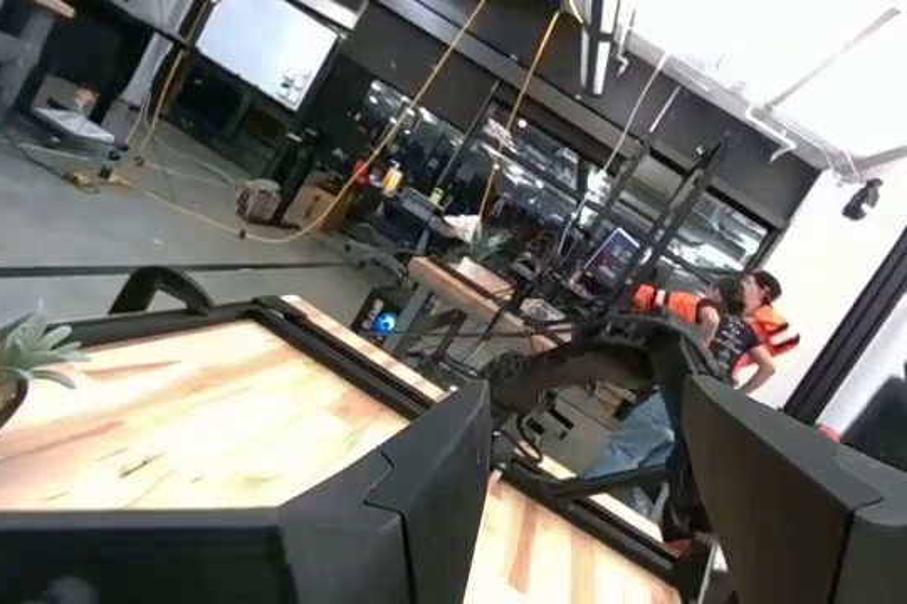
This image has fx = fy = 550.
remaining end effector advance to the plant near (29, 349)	20.3 cm
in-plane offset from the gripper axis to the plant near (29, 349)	32.1 cm left, 8.2 cm down
